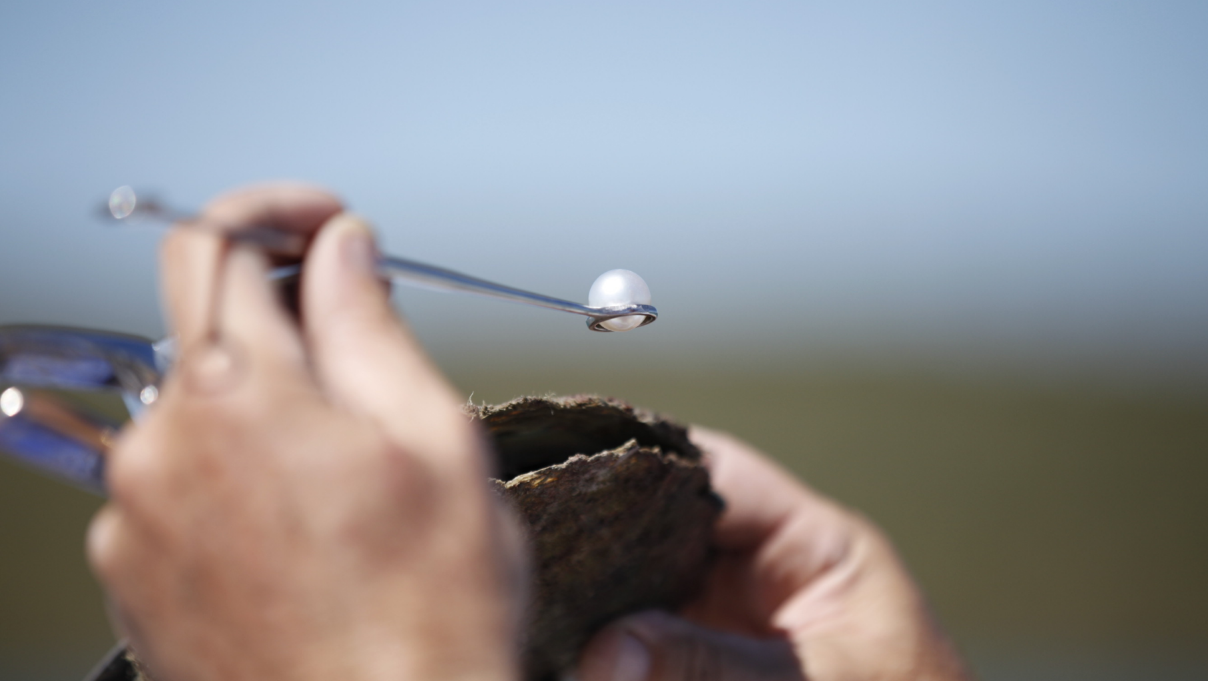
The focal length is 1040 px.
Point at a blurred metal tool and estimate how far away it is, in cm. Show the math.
Position in the image: (387, 264)
Edges: (106, 206), (657, 317)
Apparent size = √((657 − 106)² + (317 − 206)²) = 562 px
True size ≈ 14.5 cm
Depth = focal length × true size / apparent size = 1040 × 14.5 / 562 = 26.8 cm
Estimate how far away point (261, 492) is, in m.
0.219
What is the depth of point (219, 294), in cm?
23.3
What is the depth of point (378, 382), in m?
0.237
